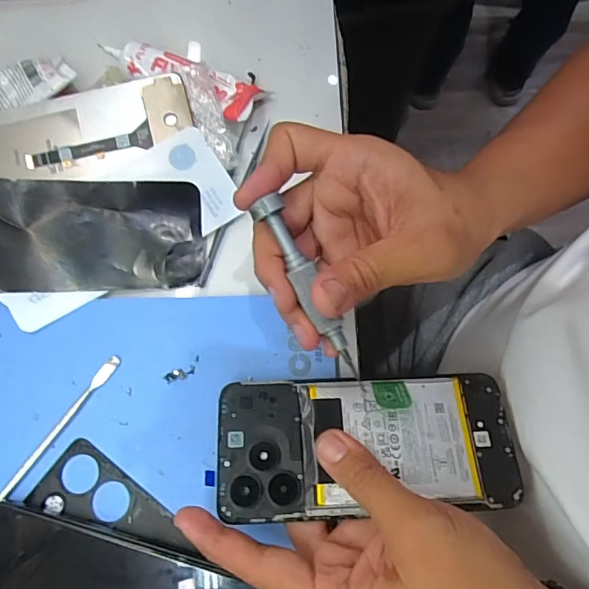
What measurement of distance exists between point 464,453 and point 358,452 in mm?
63

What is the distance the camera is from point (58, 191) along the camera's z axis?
314 millimetres

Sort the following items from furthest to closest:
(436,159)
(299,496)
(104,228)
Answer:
(436,159) → (104,228) → (299,496)

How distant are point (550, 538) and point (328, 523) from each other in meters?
0.140

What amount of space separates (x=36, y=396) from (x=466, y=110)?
135.5 centimetres

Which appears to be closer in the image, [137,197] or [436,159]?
[137,197]

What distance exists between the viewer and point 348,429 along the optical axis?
26.6cm

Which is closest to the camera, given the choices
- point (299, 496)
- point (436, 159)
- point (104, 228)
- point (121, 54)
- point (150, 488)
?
point (299, 496)

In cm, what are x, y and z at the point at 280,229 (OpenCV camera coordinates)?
(-0.7, -3.2, 23.6)

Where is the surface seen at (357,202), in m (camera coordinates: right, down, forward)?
(0.033, -0.049, 0.250)

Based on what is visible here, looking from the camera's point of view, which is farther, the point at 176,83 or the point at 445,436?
the point at 176,83

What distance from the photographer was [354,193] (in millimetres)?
245

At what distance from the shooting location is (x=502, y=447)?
0.266 metres

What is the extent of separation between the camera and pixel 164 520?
0.267 m

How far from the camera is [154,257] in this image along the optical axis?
12.55 inches

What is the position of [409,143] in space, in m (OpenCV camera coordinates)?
(0.312, -0.411, 1.290)

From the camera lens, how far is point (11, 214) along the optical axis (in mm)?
301

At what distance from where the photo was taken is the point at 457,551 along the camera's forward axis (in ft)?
0.670

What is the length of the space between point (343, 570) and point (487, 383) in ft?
0.440

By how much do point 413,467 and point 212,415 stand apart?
12.0 cm

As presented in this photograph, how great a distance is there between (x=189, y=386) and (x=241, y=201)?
125 millimetres

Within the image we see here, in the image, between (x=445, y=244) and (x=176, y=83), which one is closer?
(x=445, y=244)

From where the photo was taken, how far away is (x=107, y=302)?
0.309 metres
